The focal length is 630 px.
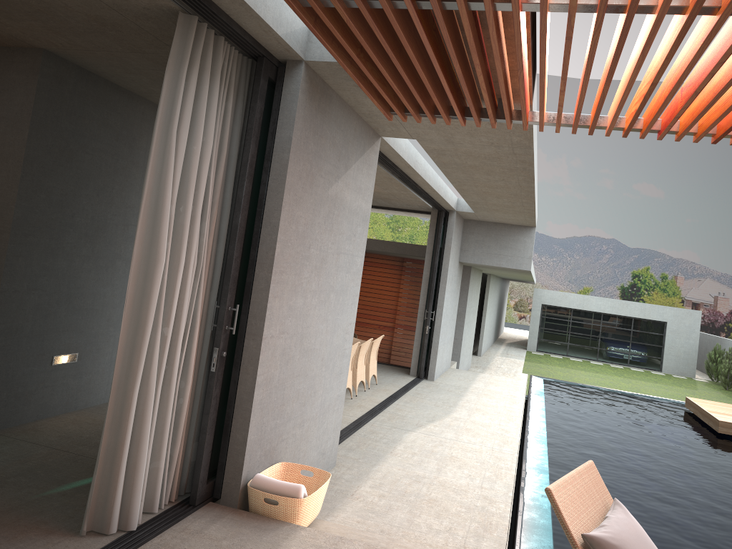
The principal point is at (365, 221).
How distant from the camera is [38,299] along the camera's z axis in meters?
5.09

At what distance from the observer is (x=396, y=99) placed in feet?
14.5

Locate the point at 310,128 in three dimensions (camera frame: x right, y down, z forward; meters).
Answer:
(-0.40, -0.67, 4.52)

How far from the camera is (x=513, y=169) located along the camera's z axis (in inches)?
282

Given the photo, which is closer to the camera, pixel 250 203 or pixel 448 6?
pixel 448 6

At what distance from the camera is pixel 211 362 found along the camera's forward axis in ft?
13.2

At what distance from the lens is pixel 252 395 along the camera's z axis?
4107 millimetres

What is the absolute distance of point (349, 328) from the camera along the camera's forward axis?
605 cm

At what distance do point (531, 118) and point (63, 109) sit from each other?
12.1 feet

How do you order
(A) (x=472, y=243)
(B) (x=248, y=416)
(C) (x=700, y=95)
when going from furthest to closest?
(A) (x=472, y=243)
(B) (x=248, y=416)
(C) (x=700, y=95)

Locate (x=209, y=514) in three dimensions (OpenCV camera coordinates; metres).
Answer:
(-0.97, 1.82, 3.92)

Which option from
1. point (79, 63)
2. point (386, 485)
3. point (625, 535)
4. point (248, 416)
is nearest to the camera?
point (625, 535)

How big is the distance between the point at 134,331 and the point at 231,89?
166 cm

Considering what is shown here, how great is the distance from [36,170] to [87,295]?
128 cm

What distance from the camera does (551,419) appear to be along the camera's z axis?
9929 mm

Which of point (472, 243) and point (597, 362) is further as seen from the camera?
point (597, 362)

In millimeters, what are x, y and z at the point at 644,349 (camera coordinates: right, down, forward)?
(11840, 5461, 26862)

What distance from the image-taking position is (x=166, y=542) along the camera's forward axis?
3.48 metres

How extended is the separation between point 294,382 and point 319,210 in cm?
133

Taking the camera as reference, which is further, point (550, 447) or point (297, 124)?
point (550, 447)

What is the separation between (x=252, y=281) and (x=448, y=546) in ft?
8.06

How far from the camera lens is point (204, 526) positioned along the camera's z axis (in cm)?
374

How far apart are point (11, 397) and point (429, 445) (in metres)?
4.44
